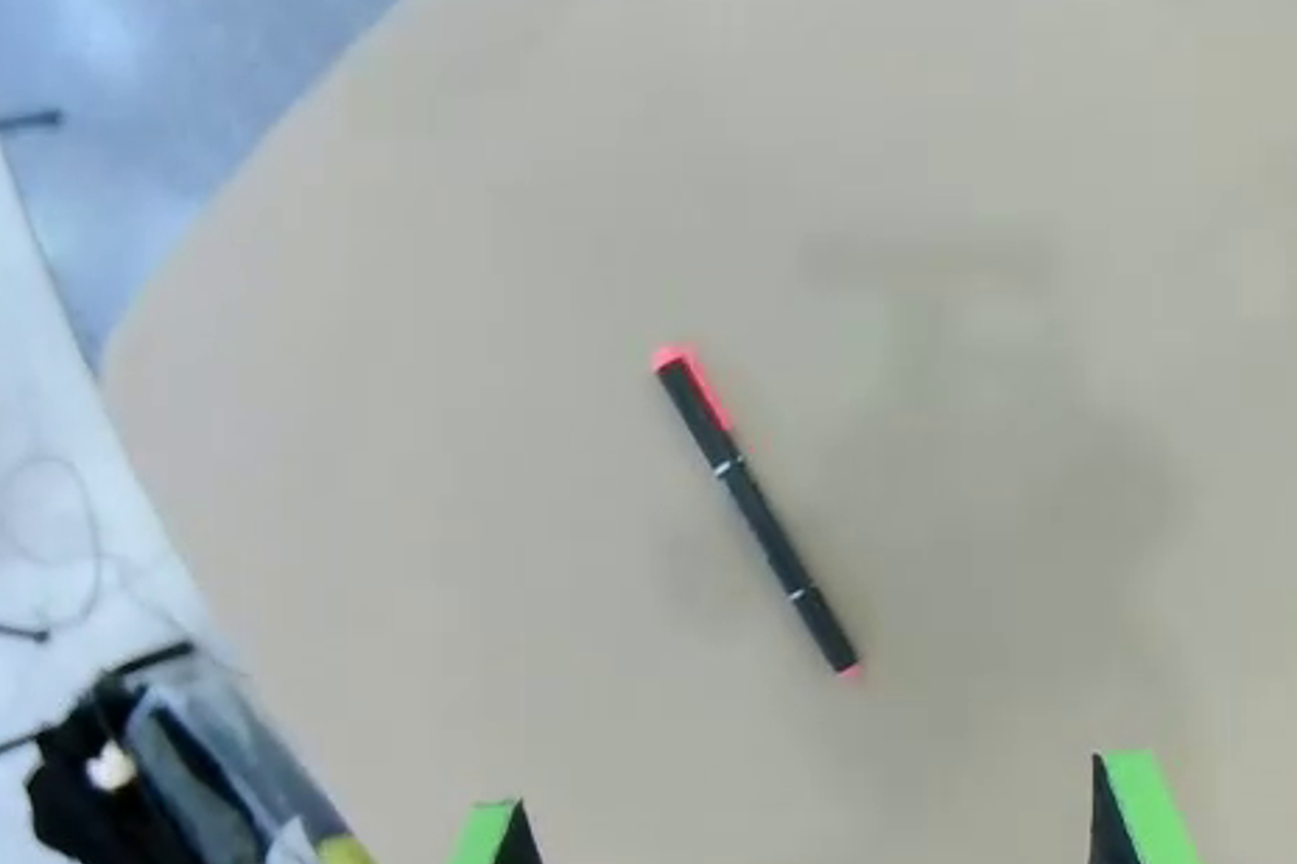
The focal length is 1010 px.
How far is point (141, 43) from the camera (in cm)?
147.3
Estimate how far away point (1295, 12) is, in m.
0.305
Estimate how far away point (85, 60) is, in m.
1.506
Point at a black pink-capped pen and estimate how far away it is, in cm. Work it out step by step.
Location: (686, 384)
Edges: (664, 347), (851, 675)
Apparent size = √((851 − 664)² + (675 − 347)²) = 378 px
Actual size ≈ 13.7 cm
Depth = focal length × actual size / apparent size = 1010 × 13.7 / 378 = 36.6 cm
